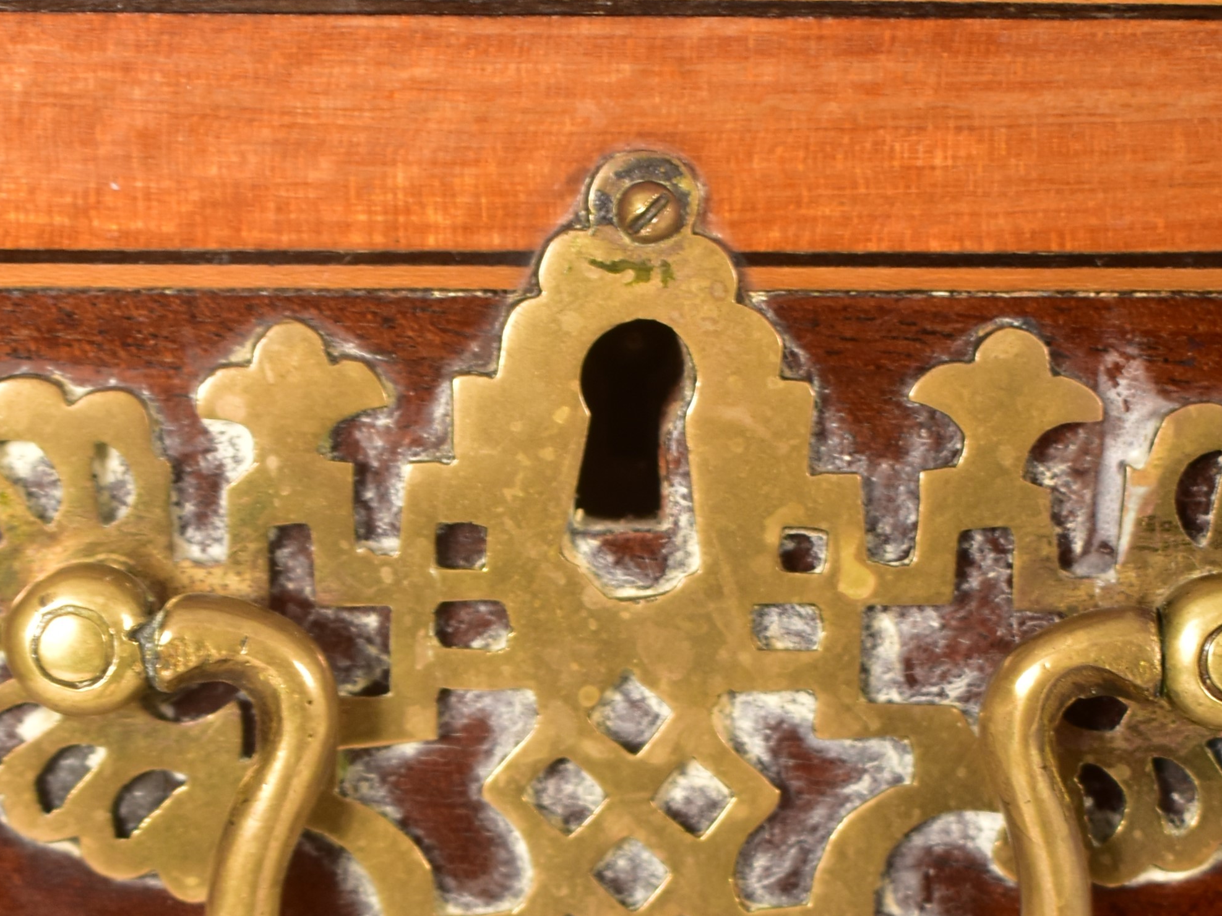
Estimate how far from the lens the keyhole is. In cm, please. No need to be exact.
18
